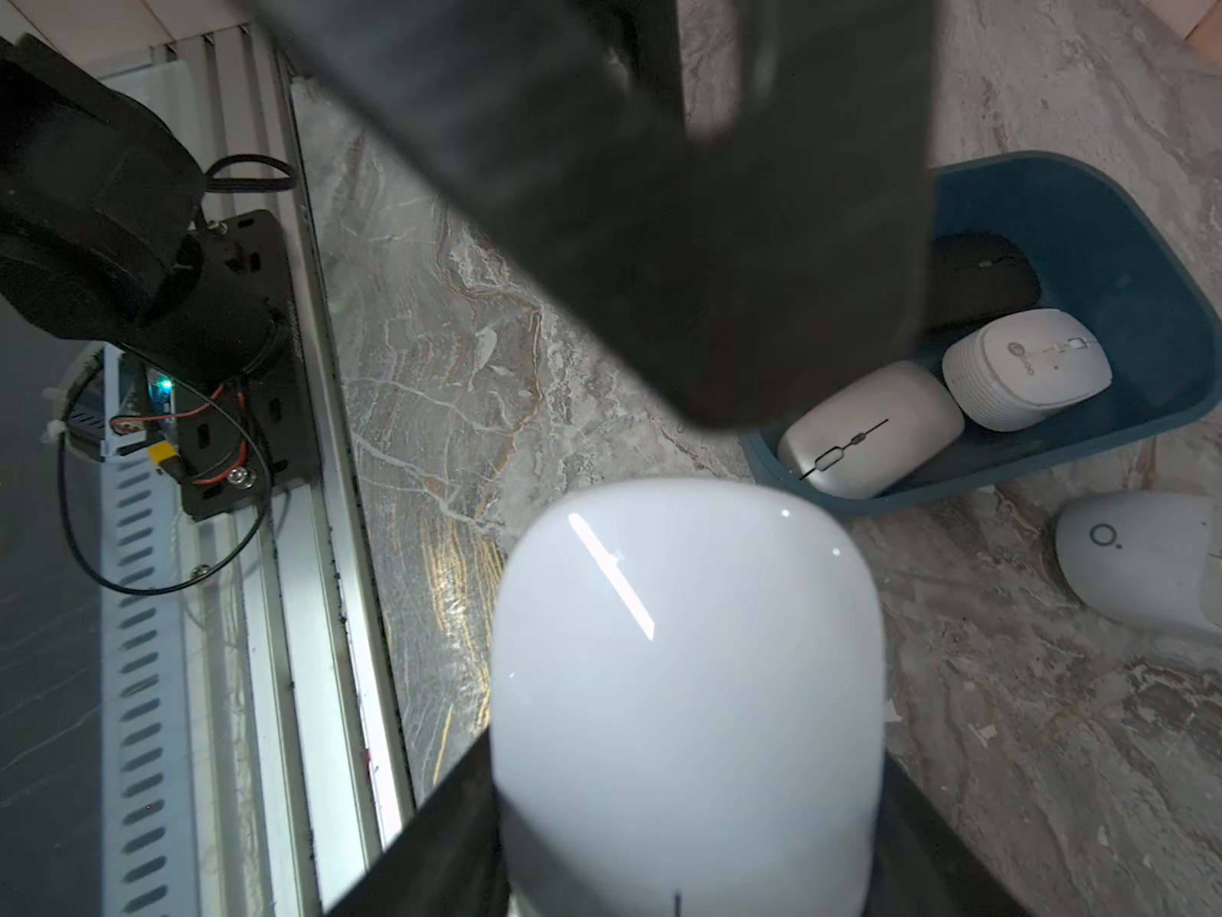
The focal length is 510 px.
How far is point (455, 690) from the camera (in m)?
0.258
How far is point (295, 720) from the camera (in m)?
0.255
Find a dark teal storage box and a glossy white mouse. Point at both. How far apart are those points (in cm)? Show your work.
Dark teal storage box: at (1166, 318), depth: about 27.2 cm
Glossy white mouse: at (683, 650), depth: about 7.1 cm
Offset in the image plane: about 27.4 cm
Depth offset = 27.2 - 7.1 = 20.1 cm
Total distance = sqrt(offset in the image plane^2 + depth offset^2) = sqrt(27.4^2 + 20.1^2) = 34.0 cm
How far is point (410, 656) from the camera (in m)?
0.264
